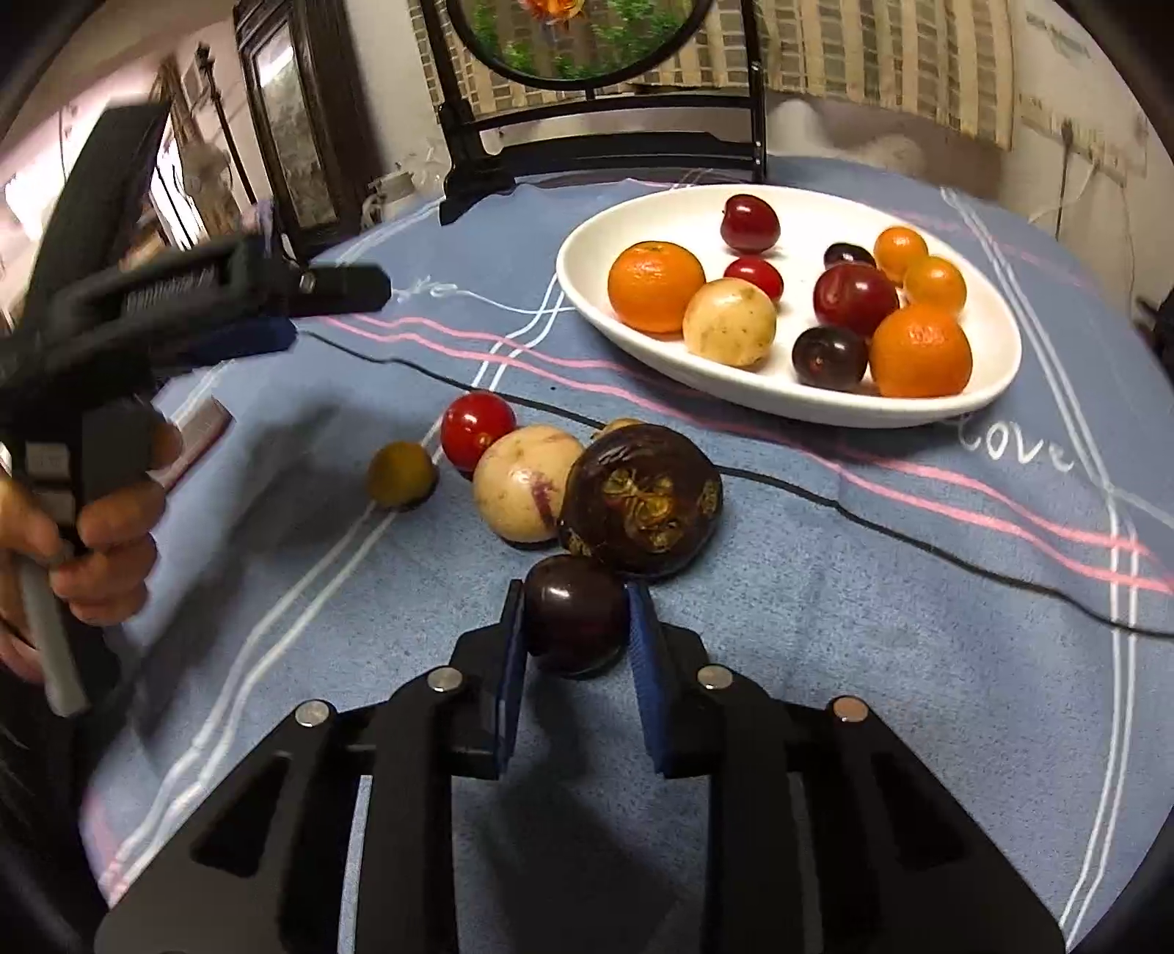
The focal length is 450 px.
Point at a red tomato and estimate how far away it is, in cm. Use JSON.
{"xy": [479, 426], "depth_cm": 16.0}
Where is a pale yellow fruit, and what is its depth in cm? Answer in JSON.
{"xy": [525, 485], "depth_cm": 13.3}
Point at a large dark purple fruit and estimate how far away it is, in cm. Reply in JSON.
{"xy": [640, 500], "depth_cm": 11.7}
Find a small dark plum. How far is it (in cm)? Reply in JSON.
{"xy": [577, 613], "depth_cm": 10.6}
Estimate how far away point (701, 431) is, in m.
0.167
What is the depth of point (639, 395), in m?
0.185
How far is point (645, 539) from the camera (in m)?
0.118
